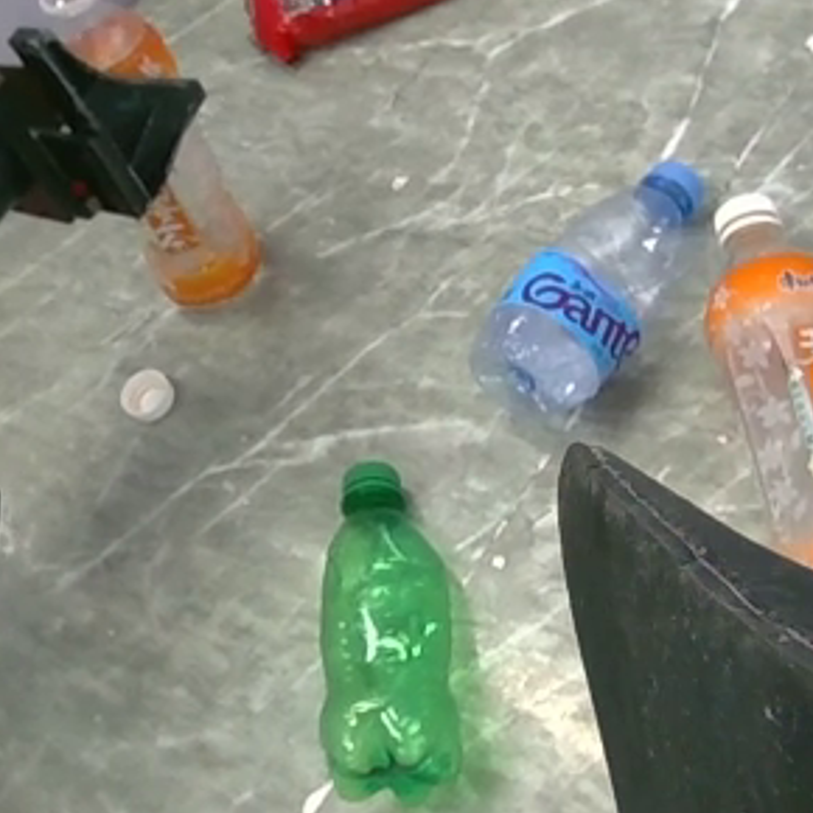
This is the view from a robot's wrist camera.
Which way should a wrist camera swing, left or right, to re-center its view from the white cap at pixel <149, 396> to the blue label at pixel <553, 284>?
right
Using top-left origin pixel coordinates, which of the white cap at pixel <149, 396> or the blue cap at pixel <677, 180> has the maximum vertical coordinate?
the white cap
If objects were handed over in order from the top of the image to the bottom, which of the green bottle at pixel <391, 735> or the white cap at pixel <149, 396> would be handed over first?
the white cap
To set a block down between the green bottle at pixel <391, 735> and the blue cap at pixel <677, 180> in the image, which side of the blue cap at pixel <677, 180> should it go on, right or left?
left
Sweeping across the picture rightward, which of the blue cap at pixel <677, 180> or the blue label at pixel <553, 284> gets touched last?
the blue cap
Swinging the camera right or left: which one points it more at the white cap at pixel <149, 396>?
left
